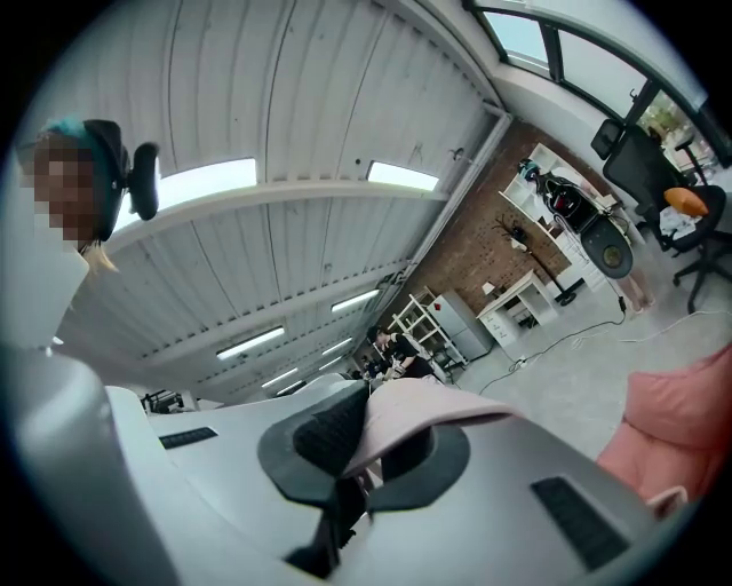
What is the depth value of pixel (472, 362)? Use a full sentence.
The distance between the lens and pixel (472, 362) is 3.72 m.

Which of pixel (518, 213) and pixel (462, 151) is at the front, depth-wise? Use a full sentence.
Of the two, pixel (518, 213) and pixel (462, 151), the one nearest the camera is pixel (462, 151).

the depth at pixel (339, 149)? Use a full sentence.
Pixel (339, 149) appears at a camera distance of 1.63 m.

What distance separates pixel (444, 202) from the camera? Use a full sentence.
From the look of it, pixel (444, 202) is 3.68 m from the camera.

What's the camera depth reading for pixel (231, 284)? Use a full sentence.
In camera coordinates, pixel (231, 284) has a depth of 2.18 m.

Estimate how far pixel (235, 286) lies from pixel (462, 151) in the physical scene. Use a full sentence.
The distance separating pixel (462, 151) and pixel (235, 286) is roughly 4.02 m.

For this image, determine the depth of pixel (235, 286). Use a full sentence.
Measured from the camera, pixel (235, 286) is 2.26 m away.

